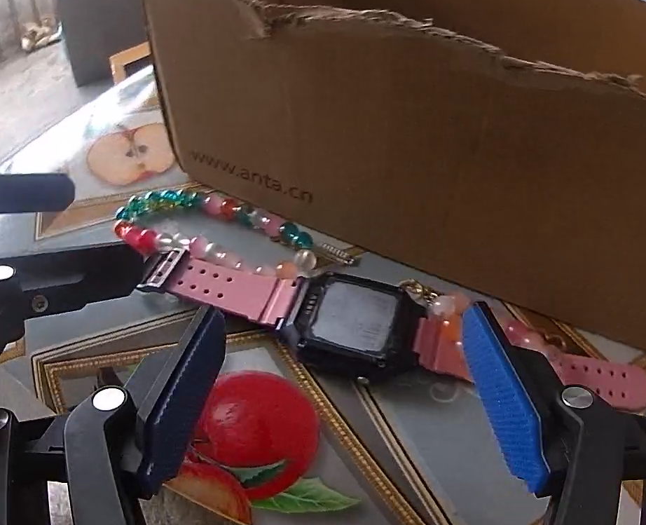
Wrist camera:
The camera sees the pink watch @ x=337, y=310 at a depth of 14.7 cm.
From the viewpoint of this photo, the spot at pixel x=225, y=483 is 12.0 cm away.
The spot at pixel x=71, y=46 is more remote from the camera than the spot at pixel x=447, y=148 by 108.4 cm.
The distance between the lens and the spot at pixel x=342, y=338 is 14.0 cm.
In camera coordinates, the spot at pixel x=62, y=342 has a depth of 15.0 cm.
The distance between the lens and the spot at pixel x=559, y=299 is 15.3 cm.
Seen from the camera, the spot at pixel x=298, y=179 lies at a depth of 17.8 cm.
